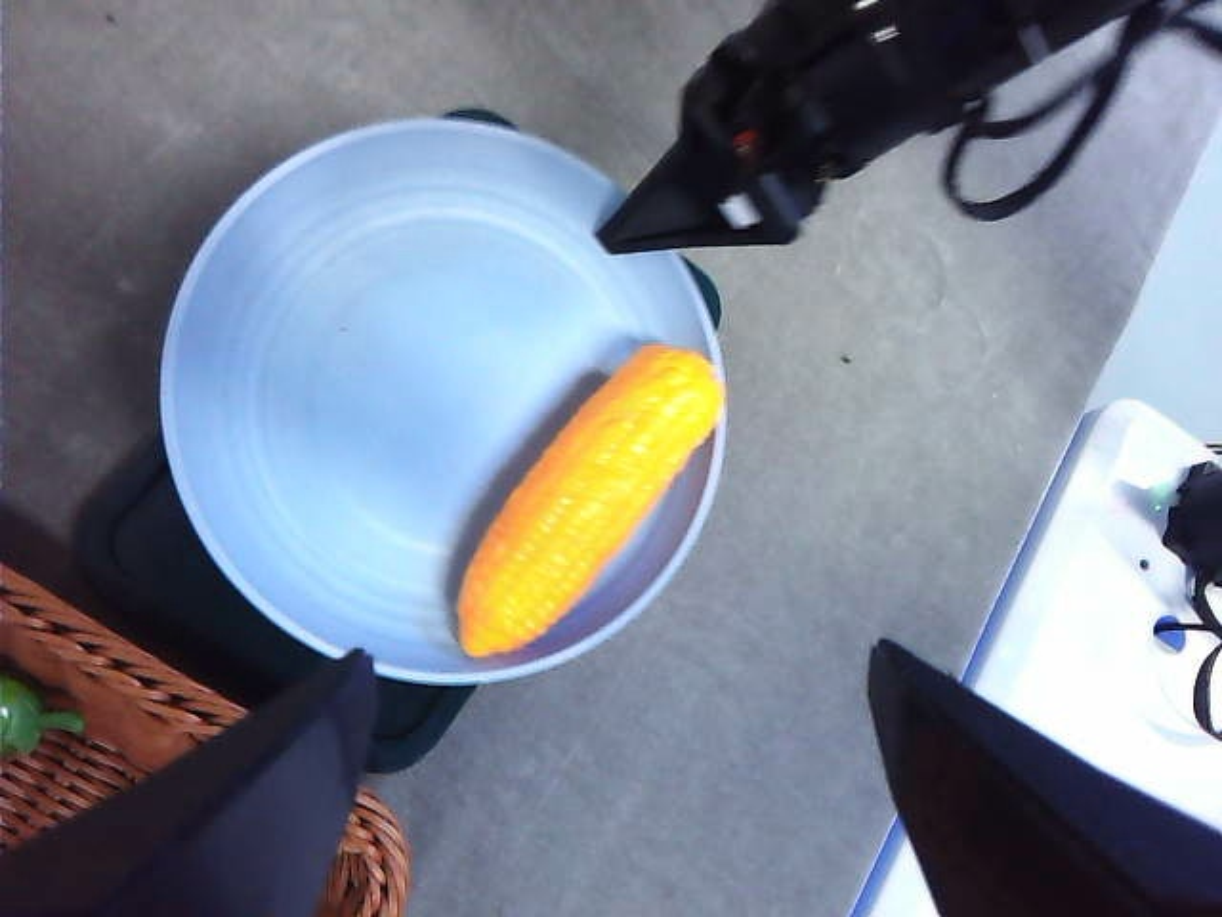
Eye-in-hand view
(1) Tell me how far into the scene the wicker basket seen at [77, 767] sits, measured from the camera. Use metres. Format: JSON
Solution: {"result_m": 0.318}
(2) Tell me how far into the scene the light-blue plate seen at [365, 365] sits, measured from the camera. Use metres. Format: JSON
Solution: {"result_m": 0.367}
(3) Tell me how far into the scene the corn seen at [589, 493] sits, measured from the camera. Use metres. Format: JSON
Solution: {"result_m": 0.340}
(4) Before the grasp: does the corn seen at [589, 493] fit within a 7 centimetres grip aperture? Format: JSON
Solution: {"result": true}
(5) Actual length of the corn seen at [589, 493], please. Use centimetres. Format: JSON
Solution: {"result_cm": 15.3}
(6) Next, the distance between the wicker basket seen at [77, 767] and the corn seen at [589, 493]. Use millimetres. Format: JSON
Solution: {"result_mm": 212}
